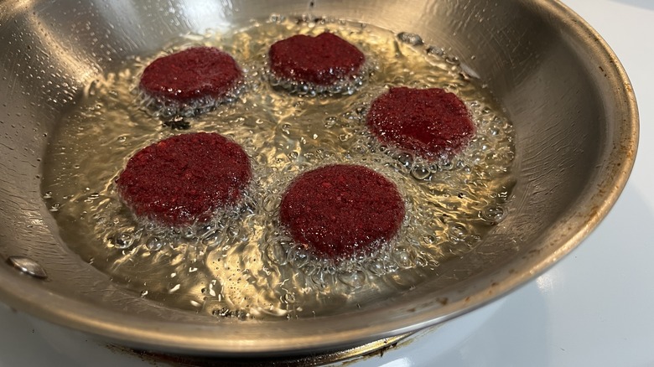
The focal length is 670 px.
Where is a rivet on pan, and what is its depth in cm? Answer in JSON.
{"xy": [28, 266], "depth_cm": 25.0}
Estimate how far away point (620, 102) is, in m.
0.27
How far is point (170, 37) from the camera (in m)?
0.39
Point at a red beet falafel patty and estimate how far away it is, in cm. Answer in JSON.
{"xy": [184, 178], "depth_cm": 29.4}
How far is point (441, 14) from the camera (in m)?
0.38
